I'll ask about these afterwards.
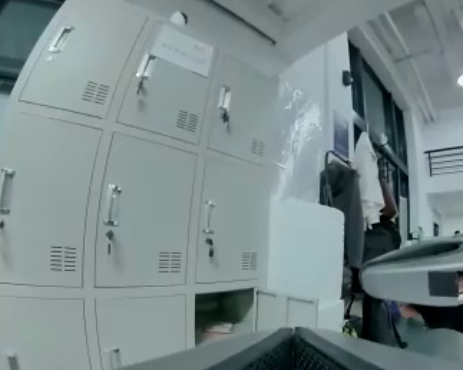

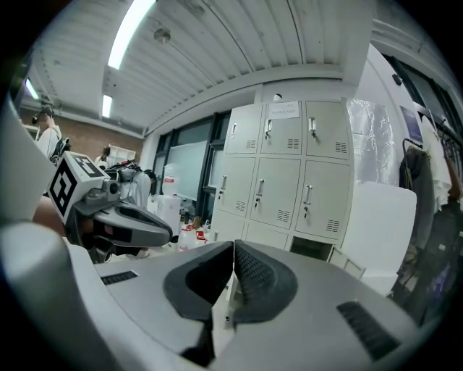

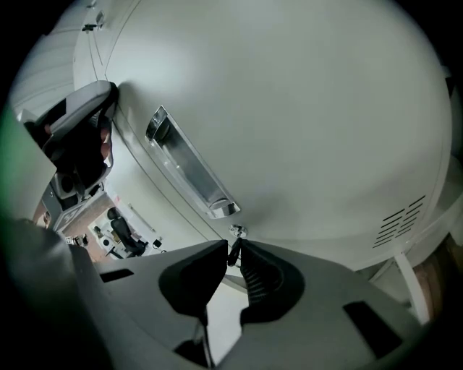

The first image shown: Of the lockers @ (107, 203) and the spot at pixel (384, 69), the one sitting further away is the spot at pixel (384, 69).
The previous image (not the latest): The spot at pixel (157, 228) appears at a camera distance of 0.4 feet.
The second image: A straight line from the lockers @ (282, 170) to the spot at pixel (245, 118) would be 1.8 feet long.
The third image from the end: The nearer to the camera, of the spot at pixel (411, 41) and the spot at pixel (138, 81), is the spot at pixel (138, 81).
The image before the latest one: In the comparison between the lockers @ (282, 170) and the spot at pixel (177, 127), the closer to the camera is the lockers @ (282, 170).
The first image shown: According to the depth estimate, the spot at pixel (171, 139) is 2.4 feet from the camera.
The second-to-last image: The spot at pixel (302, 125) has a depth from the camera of 2.0 feet.
